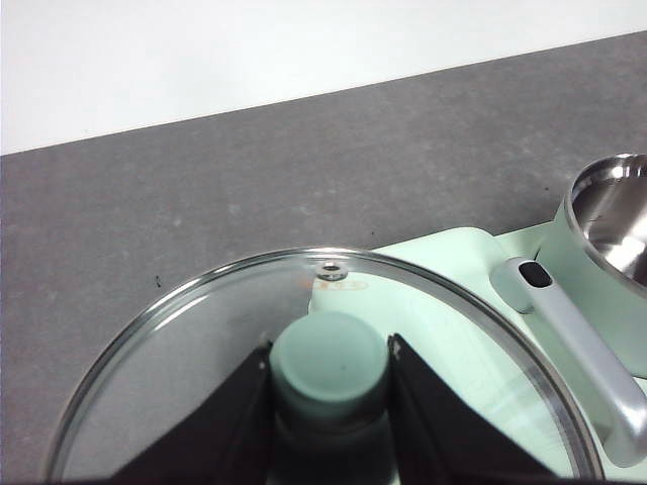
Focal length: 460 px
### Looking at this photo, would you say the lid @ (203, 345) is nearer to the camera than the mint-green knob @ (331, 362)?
No.

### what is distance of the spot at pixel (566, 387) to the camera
That's 15.2 centimeters.

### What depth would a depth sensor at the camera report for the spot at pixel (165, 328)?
Estimated at 16.5 centimeters.

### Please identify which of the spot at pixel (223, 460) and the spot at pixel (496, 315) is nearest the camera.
It looks like the spot at pixel (223, 460) is nearer.

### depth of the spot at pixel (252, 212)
Looks like 53.7 centimeters.

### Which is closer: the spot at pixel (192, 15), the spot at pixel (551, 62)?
Pretty sure it's the spot at pixel (192, 15).

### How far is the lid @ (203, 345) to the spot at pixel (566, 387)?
Looks like 12.4 centimeters.

